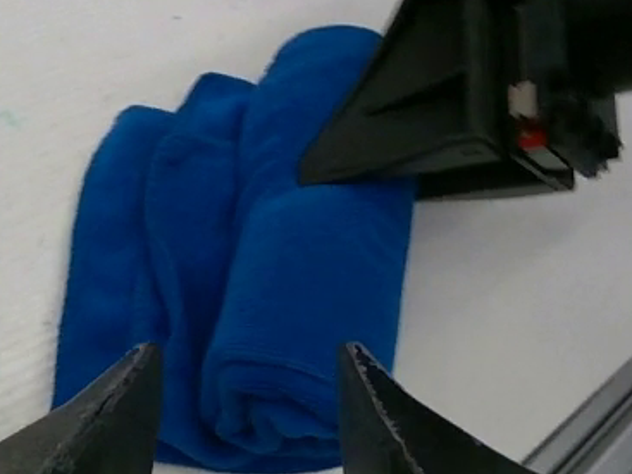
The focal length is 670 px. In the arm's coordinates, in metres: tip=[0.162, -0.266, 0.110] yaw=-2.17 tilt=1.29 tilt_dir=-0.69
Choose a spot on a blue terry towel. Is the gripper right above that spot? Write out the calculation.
Blue terry towel: pixel (205, 255)
Where the gripper would land: (181, 427)
Gap right in the picture ≈ 0.005 m
Gap up in the picture ≈ 0.064 m
Picture right, in the arm's axes = (cos(yaw), sin(yaw)) = (cos(-2.17), sin(-2.17)) = (-0.564, -0.826)
Picture up, in the arm's axes = (-sin(yaw), cos(yaw)) = (0.826, -0.564)
Move = gap right · picture right + gap up · picture up = 0.005 · (-0.564, -0.826) + 0.064 · (0.826, -0.564) = (0.050, -0.040) m
New position = tip + move = (0.162, -0.266) + (0.050, -0.040) = (0.212, -0.306) m
Length of the move = √(0.050² + (-0.040)²) = 0.064 m
Lined up (within 0.02 m)? 0.064 ≥ 0.02, so no
